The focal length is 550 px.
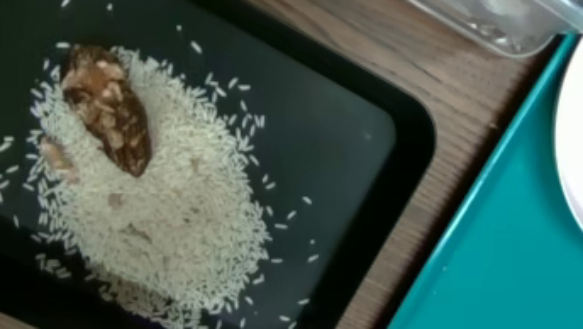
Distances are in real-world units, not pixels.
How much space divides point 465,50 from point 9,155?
0.812 ft

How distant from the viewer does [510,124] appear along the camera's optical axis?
0.967 ft

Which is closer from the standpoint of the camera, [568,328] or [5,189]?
[5,189]

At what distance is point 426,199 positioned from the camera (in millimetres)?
309

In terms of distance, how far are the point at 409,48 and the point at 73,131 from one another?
0.181 meters

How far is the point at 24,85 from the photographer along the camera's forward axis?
0.289 metres

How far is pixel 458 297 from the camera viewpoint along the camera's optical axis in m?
0.317

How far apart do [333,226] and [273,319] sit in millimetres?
64

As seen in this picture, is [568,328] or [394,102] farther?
[568,328]

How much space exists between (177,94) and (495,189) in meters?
0.184

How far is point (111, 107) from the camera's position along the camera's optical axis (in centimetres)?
27.0

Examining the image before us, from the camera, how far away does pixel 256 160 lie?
29.9 cm

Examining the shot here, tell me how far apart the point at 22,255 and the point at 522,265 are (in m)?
0.283

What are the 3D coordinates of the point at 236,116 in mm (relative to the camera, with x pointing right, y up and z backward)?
(-29, 25, -295)

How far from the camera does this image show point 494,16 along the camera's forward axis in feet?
0.930

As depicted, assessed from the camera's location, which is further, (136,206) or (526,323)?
(526,323)

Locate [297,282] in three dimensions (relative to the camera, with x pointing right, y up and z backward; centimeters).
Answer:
(0.4, -6.7, -30.9)

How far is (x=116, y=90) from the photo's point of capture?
0.273 m

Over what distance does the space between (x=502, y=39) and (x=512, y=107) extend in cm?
3.8

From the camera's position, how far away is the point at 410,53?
0.299 metres

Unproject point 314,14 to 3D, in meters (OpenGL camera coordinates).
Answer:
(0.012, 0.078, -0.294)
